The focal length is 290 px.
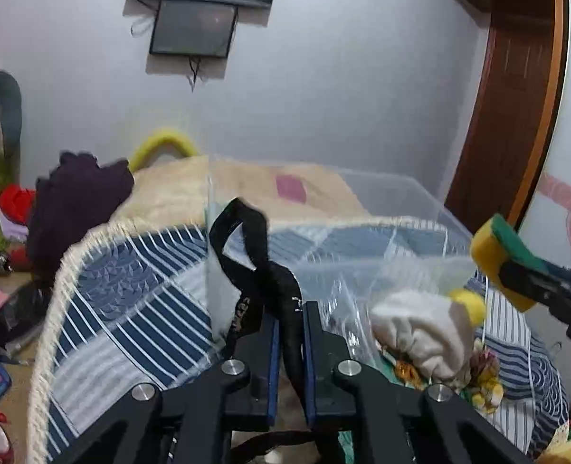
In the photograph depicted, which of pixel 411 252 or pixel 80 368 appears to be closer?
pixel 80 368

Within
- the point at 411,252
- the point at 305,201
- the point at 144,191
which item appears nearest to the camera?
the point at 411,252

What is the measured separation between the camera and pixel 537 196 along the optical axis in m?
0.99

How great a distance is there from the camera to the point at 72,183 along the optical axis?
1.893 feet

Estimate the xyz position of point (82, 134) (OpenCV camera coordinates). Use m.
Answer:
(-1.066, -0.518, 1.202)

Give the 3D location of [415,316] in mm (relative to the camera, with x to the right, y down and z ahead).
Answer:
(92, 59, 186)

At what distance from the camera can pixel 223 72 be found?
1.32 m

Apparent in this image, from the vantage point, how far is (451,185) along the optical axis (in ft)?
7.03

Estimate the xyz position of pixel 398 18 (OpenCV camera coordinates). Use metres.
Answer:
(0.708, -1.370, 1.396)

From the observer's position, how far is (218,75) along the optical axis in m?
1.32

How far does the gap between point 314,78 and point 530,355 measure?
1.62 metres

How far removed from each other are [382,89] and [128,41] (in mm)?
1510

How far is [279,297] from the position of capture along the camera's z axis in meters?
0.11

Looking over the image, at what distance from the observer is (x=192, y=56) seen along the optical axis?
1188 mm

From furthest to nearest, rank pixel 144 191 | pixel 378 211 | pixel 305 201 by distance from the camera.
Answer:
pixel 305 201
pixel 144 191
pixel 378 211

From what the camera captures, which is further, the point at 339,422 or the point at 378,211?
the point at 378,211

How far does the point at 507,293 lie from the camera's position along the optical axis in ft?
0.49

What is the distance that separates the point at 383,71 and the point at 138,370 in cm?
192.4

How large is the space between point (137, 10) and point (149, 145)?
0.74 meters

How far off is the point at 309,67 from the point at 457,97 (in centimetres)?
128.6

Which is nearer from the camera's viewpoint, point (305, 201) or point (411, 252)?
point (411, 252)

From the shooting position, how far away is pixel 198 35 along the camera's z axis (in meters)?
1.12

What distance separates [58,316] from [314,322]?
21.5 centimetres
